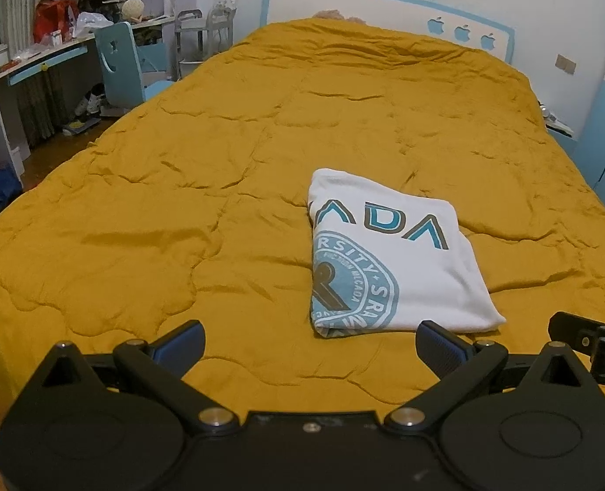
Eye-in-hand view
Operator: What distance separates the spot at (452, 248) from the camera? A rough figure will do. Say it as you would aloud.
Robot: forty-eight centimetres
Operator: What distance is the spot at (409, 162) from the camera at? A rough figure will do. Say it as you would aloud.
Robot: seventy-three centimetres
Operator: how far is the spot at (169, 134) from the spot at (409, 162) in real life
A rough figure will do. Say it as you would aloud.
Robot: fifty-nine centimetres
Operator: How far into the scene is the spot at (464, 280), counting from the camera? A rough figure will do. Say it as you would aloud.
Robot: forty-two centimetres
Operator: How far off is the spot at (541, 63) from whoever took this picture? A rough figure will do. Say it as you would aloud.
Robot: one hundred forty-one centimetres
Operator: Answer this for the image: the spot at (169, 134) closer to the camera than the spot at (247, 32)? Reply YES or NO.
Robot: YES
Operator: Could you estimate how far the spot at (557, 66) is from the camera? A rough figure will do. Say it as you would aloud.
Robot: one hundred thirty-eight centimetres
